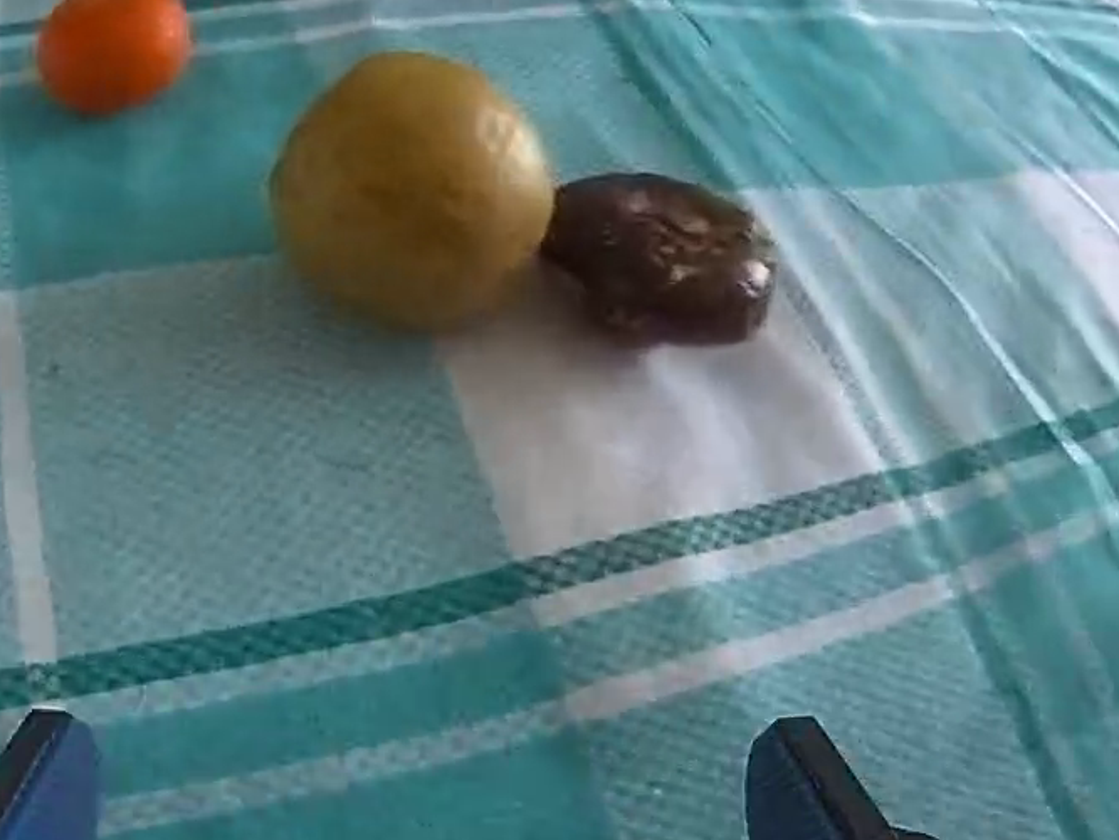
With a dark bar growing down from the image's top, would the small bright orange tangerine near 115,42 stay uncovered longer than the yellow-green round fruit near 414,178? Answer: no
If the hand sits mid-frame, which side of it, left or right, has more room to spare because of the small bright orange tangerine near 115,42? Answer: right
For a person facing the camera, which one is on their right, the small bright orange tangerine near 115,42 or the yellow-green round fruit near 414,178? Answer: the small bright orange tangerine
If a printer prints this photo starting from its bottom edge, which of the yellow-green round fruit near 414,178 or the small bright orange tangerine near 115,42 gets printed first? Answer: the yellow-green round fruit
